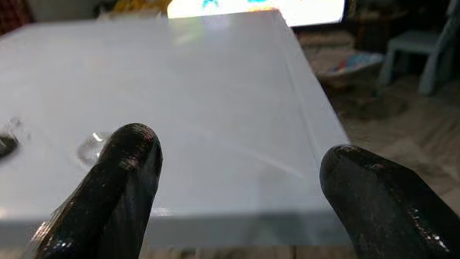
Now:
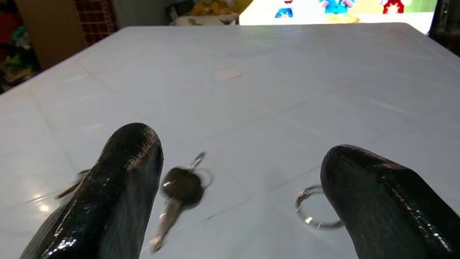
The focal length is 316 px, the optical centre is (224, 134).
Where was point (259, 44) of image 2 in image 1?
[149, 35]
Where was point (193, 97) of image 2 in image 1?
[50, 86]
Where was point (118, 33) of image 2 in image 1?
[17, 32]
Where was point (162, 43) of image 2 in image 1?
[59, 41]
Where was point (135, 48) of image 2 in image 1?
[31, 46]
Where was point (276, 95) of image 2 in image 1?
[121, 78]
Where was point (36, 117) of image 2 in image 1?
out of view
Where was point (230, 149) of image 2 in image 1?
[53, 124]
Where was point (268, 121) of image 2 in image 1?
[100, 99]
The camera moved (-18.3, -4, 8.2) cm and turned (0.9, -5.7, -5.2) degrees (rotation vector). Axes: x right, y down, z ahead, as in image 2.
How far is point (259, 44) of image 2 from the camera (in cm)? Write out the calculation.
In image 1: (149, 35)
Lens distortion: small
Corrected for the turn = (149, 35) rotated by (-0.9, 5.7, 5.2) degrees = (191, 37)
Parallax in x = 191 - 259 = -68 px
Pixels from centre = 191 - 224 = -33 px
Depth = (focal length · move right - pixels from centre · move ahead) / parallax = (316 · (-18.3) - (-33) · 8.2) / (-68) = (-5782.8 - (-270.6)) / (-68) = -5512.2 / (-68) = 81.1 cm
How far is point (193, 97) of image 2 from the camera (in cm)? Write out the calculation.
In image 1: (50, 86)
Lens distortion: small
Corrected for the turn = (50, 86) rotated by (-0.9, 5.7, 5.2) degrees = (94, 80)
Parallax in x = 94 - 193 = -99 px
Pixels from centre = 94 - 224 = -130 px
Depth = (focal length · move right - pixels from centre · move ahead) / parallax = (316 · (-18.3) - (-130) · 8.2) / (-99) = (-5782.8 - (-1066)) / (-99) = -4716.8 / (-99) = 47.6 cm
